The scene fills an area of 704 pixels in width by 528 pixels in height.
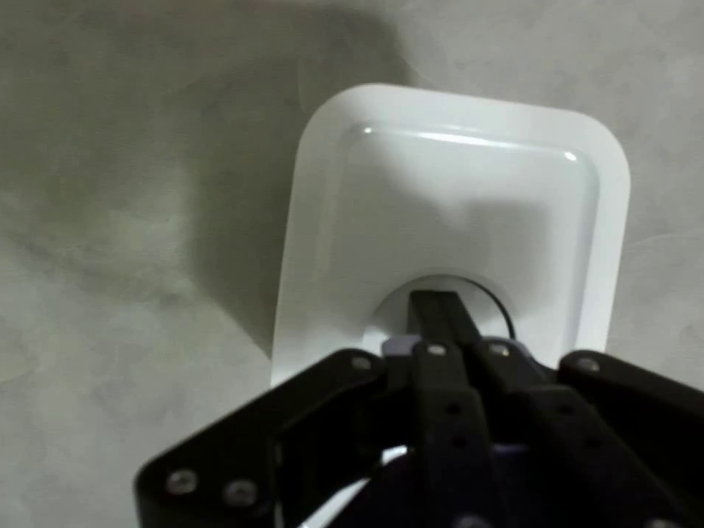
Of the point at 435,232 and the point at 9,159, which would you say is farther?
the point at 9,159

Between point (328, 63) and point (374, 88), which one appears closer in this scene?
point (374, 88)

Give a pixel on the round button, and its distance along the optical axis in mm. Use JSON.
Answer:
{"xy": [395, 316], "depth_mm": 172}

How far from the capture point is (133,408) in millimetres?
334

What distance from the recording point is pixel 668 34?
330mm

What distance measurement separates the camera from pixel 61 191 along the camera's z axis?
1.021 feet

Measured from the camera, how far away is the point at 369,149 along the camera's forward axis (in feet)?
0.526

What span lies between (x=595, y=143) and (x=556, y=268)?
39 mm

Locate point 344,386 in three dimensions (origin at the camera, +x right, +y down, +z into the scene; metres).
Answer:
(-0.002, 0.025, 0.111)

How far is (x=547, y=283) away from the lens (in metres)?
0.169

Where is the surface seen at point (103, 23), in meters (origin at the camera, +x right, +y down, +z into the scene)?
(-0.139, -0.134, 0.299)

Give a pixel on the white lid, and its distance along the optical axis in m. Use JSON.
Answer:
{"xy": [444, 184], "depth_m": 0.163}

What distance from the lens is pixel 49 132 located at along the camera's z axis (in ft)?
1.002

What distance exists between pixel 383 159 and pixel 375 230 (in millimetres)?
22

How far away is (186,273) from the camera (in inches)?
12.78

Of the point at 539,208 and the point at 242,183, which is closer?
the point at 539,208

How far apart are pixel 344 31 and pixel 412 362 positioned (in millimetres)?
246

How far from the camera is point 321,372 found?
0.382ft

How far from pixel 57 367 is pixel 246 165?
0.555 ft
